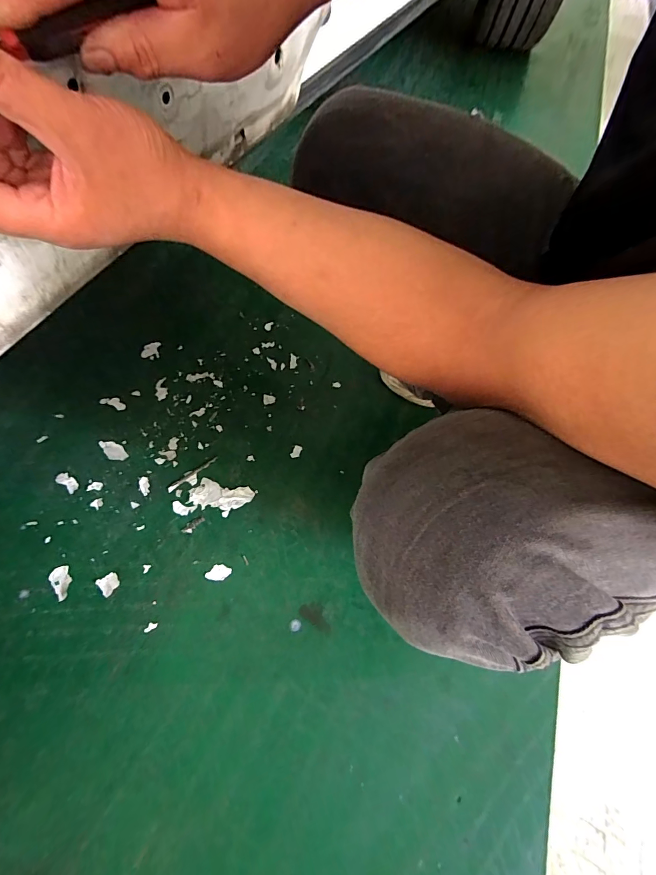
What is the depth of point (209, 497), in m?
0.620
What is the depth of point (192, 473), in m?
0.636
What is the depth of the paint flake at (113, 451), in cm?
65.3
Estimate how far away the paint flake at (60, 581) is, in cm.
56.3
